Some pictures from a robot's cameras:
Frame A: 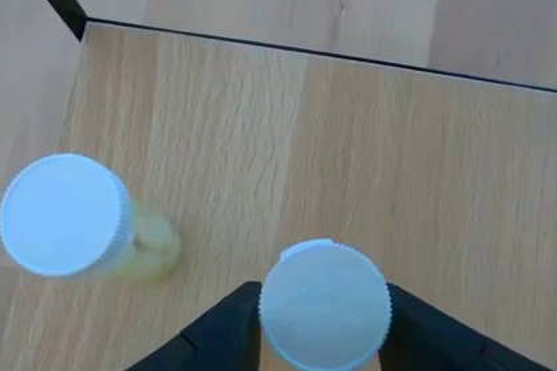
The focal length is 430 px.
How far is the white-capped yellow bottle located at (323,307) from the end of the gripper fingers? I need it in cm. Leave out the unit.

2.7

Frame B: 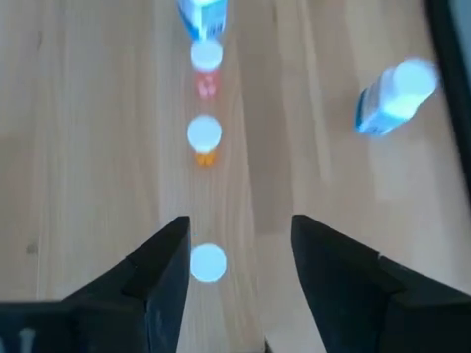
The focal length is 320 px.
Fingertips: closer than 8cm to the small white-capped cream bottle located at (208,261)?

no

